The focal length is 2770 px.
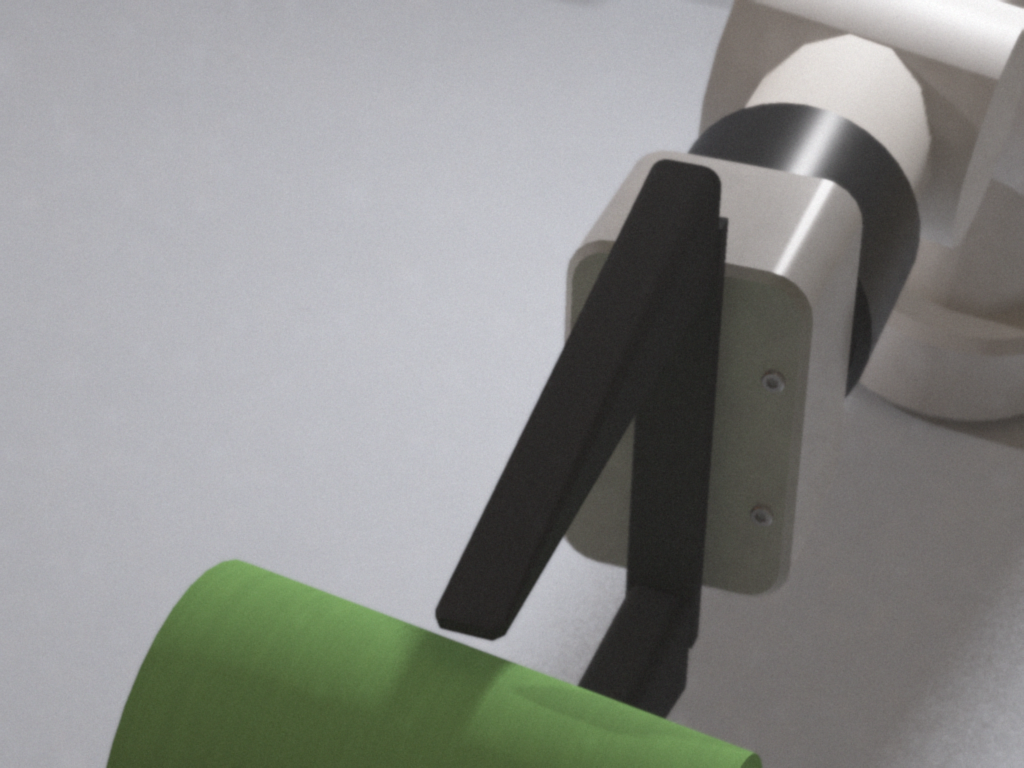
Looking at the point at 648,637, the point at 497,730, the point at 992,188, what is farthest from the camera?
the point at 992,188

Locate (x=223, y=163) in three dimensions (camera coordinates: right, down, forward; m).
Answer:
(-0.105, -0.080, 1.005)

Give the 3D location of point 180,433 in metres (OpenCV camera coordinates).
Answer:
(-0.105, 0.016, 0.877)

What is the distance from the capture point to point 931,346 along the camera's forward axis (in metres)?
0.92

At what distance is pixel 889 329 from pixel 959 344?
0.078ft

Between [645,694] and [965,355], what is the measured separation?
1.213 ft

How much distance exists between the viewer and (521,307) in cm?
95.8

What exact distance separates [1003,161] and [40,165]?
1.118 ft

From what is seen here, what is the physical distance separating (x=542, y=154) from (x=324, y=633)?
0.59 m

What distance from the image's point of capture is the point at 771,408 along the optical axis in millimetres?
576

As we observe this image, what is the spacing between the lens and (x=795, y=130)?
2.089 feet

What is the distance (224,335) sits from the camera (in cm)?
92.2

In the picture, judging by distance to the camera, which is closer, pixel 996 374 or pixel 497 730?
pixel 497 730

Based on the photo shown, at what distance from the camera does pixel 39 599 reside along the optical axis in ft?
2.65

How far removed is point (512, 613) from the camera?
465 mm

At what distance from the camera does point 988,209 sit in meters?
0.90

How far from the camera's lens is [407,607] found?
2.710ft

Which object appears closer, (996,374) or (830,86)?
(830,86)

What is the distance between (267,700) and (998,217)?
1.648 feet

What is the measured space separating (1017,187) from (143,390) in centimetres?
29.0

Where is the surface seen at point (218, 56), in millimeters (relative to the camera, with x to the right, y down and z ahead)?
(-113, -126, 1064)

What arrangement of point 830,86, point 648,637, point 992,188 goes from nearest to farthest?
point 648,637
point 830,86
point 992,188
